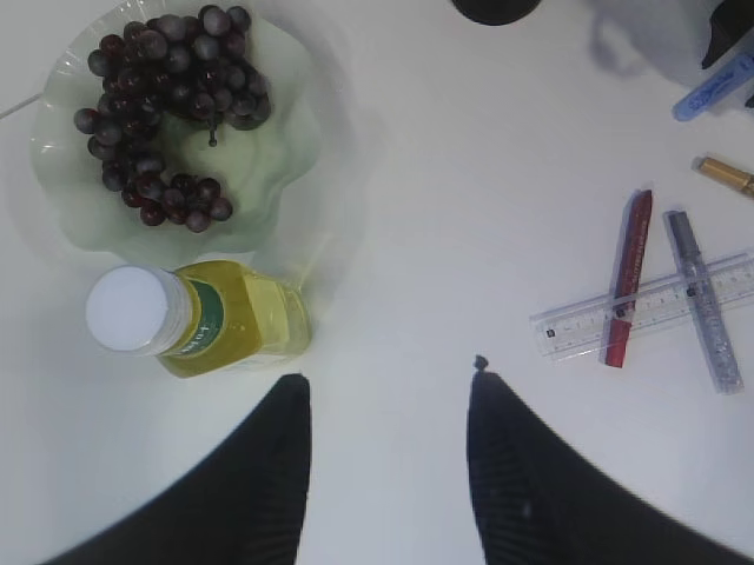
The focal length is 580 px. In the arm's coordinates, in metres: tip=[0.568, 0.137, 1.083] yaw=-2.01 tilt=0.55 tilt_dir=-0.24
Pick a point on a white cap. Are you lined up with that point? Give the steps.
White cap: pixel (137, 305)
Where the gripper would land: (434, 375)
Error right in the image ≈ -0.122 m
Error up in the image ≈ 0.034 m
Image right, in the arm's axes = (cos(yaw), sin(yaw)) = (cos(-2.01), sin(-2.01)) = (-0.425, -0.905)
Image up, in the arm's axes = (-sin(yaw), cos(yaw)) = (0.905, -0.425)
Move = error right · image right + error up · image up = -0.122 · (-0.425, -0.905) + 0.034 · (0.905, -0.425) = (0.083, 0.096) m
Goal = tip + move = (0.568, 0.137) + (0.083, 0.096) = (0.651, 0.233) m
Length of the move = √(0.083² + 0.096²) = 0.127 m
Lined up (within 0.02 m)? 0.127 ≥ 0.02, so no
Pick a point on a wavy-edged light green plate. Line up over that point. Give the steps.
Wavy-edged light green plate: pixel (257, 161)
Where the gripper would land: (434, 375)
Error right in the image ≈ -0.142 m
Error up in the image ≈ 0.171 m
Image right, in the arm's axes = (cos(yaw), sin(yaw)) = (cos(-2.01), sin(-2.01)) = (-0.425, -0.905)
Image up, in the arm's axes = (-sin(yaw), cos(yaw)) = (0.905, -0.425)
Move = error right · image right + error up · image up = -0.142 · (-0.425, -0.905) + 0.171 · (0.905, -0.425) = (0.215, 0.056) m
Goal = tip + move = (0.568, 0.137) + (0.215, 0.056) = (0.783, 0.193) m
Length of the move = √(0.215² + 0.056²) = 0.222 m
Lined up to begin with (within 0.02 m)? 0.222 ≥ 0.02, so no
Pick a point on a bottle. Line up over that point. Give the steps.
Bottle: pixel (205, 317)
Where the gripper would land: (434, 375)
Error right in the image ≈ -0.107 m
Error up in the image ≈ 0.032 m
Image right, in the arm's axes = (cos(yaw), sin(yaw)) = (cos(-2.01), sin(-2.01)) = (-0.425, -0.905)
Image up, in the arm's axes = (-sin(yaw), cos(yaw)) = (0.905, -0.425)
Move = error right · image right + error up · image up = -0.107 · (-0.425, -0.905) + 0.032 · (0.905, -0.425) = (0.074, 0.083) m
Goal = tip + move = (0.568, 0.137) + (0.074, 0.083) = (0.642, 0.220) m
Length of the move = √(0.074² + 0.083²) = 0.111 m
Lined up to begin with (within 0.02 m)? 0.111 ≥ 0.02, so no
